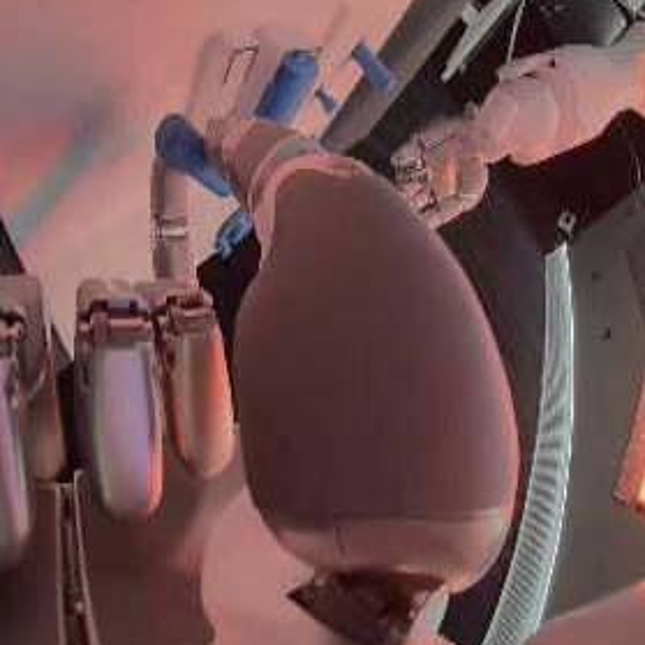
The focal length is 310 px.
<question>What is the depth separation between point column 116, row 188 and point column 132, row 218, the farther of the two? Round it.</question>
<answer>4 cm.</answer>
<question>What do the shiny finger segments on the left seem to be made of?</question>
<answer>They seem to be made of metal or a glossy metallic-looking plastic.</answer>
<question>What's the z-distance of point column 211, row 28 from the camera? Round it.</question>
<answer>11 cm.</answer>
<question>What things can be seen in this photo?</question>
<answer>Robot fingers, a large rounded dark object, another robotic hand, blue parts, a pale ribbed strip</answer>
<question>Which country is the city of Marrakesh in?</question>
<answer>Morocco</answer>
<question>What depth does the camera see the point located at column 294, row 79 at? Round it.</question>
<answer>15 cm.</answer>
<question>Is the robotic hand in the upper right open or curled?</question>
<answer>Its fingers look curled in.</answer>
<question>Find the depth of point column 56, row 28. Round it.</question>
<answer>5 cm.</answer>
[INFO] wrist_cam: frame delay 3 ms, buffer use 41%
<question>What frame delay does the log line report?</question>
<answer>3 ms</answer>
